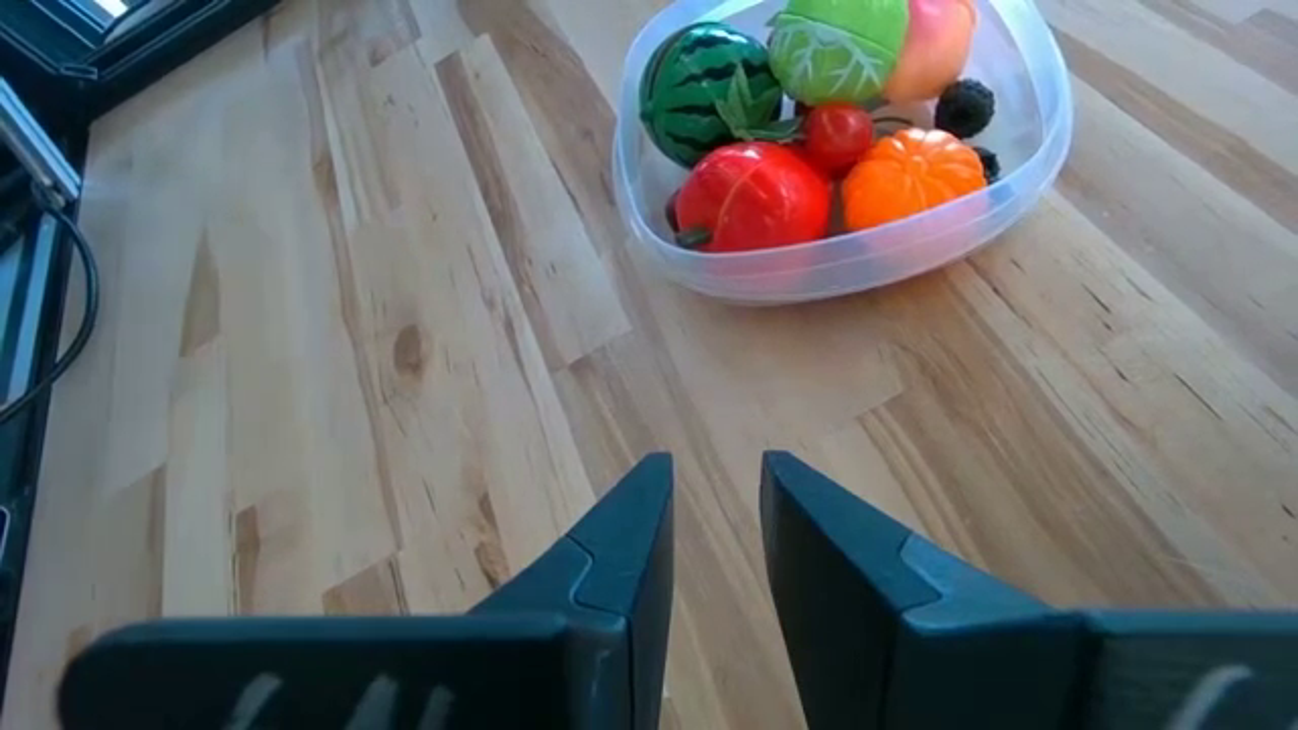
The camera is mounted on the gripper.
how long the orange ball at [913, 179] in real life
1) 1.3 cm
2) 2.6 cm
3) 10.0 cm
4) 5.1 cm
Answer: 4)
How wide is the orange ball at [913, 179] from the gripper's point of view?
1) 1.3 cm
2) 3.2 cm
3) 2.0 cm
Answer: 2)
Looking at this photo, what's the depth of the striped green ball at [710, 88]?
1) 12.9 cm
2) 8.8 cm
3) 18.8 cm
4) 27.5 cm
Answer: 4)
